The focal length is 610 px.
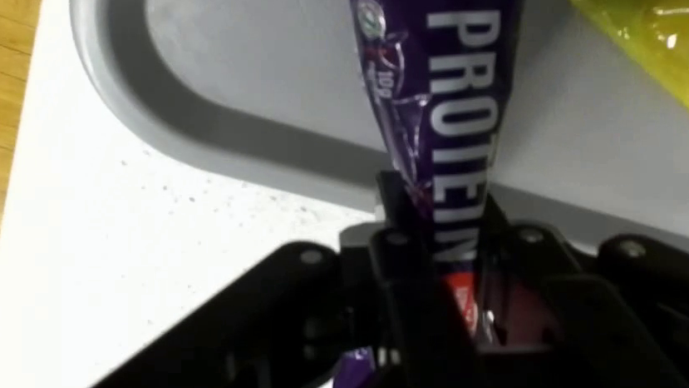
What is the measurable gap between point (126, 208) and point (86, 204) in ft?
0.05

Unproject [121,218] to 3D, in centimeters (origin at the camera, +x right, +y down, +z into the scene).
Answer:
(-9.5, 1.0, 25.5)

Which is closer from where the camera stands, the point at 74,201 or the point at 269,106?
the point at 269,106

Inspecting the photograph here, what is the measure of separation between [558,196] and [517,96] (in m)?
0.06

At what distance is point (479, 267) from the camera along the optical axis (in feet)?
0.48

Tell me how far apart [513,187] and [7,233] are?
215 millimetres

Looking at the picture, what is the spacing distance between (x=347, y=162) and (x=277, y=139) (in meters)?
0.03

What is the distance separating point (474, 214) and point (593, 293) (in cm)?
4.0

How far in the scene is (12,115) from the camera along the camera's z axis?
120.2 cm

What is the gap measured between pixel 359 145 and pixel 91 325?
0.538 feet

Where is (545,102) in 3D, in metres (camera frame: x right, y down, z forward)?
(0.076, -0.035, 0.231)

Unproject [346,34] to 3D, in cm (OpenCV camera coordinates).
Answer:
(0.1, -5.6, 20.9)

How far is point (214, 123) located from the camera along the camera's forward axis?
0.720 ft

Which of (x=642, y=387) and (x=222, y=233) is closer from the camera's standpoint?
(x=642, y=387)

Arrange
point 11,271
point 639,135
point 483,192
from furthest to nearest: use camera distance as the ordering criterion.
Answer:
point 11,271 → point 639,135 → point 483,192

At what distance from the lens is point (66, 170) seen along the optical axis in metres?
0.24

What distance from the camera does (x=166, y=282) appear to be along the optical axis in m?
0.28

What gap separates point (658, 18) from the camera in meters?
0.17

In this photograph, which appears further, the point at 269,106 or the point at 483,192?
the point at 269,106

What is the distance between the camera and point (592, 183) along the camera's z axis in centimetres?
25.7

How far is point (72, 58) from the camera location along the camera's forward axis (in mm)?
206

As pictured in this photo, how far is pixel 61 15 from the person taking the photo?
0.637ft

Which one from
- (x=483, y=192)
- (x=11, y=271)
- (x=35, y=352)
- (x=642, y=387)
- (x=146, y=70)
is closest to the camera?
(x=642, y=387)
